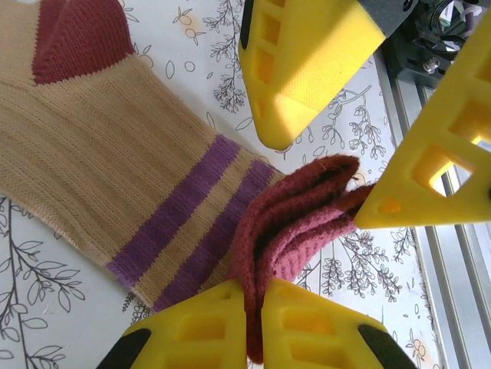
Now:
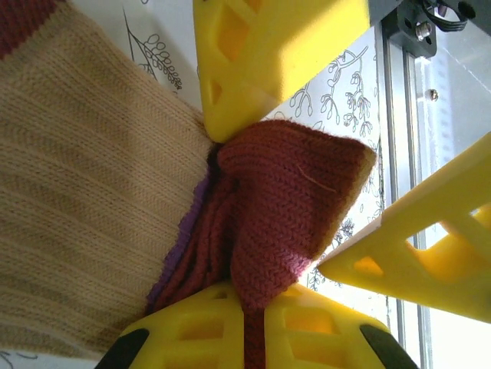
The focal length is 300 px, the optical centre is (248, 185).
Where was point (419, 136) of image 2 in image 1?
hidden
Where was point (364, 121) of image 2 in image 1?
[375, 145]
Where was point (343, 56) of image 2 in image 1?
[343, 95]
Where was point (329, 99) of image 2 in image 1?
[331, 129]
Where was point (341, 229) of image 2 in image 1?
[357, 240]
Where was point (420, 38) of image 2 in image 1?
[429, 71]
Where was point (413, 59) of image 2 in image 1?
[431, 91]
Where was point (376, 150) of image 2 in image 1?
hidden
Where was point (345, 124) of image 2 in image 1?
[352, 148]
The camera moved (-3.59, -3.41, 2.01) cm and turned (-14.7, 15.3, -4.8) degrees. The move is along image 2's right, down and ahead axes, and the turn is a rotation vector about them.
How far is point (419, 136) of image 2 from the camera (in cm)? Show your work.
In image 1: hidden, so can't triangulate
Depth by eye ~ 23.0 cm
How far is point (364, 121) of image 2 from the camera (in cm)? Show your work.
In image 1: (375, 145)
Lens distortion: small
With the camera's turn undone = (375, 145) rotated by (14.7, -15.3, 4.8) degrees = (299, 76)
Parallax in x = 299 - 364 = -65 px
Pixels from centre = 299 - 248 = 51 px
Depth = (focal length * move right - pixels from centre * move ahead) / parallax = (300 * (-3.59) - 51 * 2.01) / (-65) = (-1077 - 102.51) / (-65) = -1179.51 / (-65) = 18.1 cm
